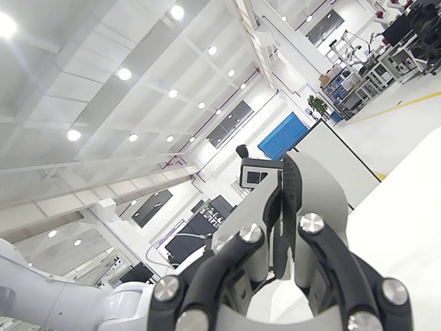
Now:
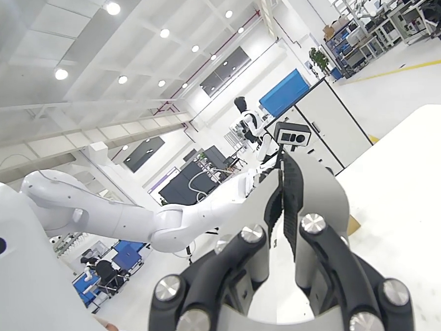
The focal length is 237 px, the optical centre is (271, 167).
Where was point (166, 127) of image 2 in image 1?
[173, 180]
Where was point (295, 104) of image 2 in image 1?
[295, 147]
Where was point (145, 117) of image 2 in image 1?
[154, 171]
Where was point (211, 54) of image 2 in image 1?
[216, 109]
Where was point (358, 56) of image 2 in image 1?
[354, 99]
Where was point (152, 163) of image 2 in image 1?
[160, 216]
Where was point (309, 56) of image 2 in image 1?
[308, 103]
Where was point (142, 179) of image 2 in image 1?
[149, 234]
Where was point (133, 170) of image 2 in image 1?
[141, 225]
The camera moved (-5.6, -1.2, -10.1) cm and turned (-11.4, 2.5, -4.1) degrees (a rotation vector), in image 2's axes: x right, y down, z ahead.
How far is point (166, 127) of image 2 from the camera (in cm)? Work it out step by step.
Same point in image 1: (173, 180)
Lens distortion: small
Corrected for the turn = (173, 180) rotated by (11.4, -2.5, 4.1) degrees = (160, 125)
Shift in x = 160 - 166 = -6 px, too small to triangulate
Depth by eye ≈ 610.3 cm
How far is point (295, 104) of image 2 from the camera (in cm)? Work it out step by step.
Same point in image 1: (295, 147)
Lens distortion: small
Corrected for the turn = (295, 147) rotated by (11.4, -2.5, 4.1) degrees = (288, 100)
Shift in x = 288 - 295 = -7 px, too small to triangulate
Depth by eye ≈ 214.0 cm
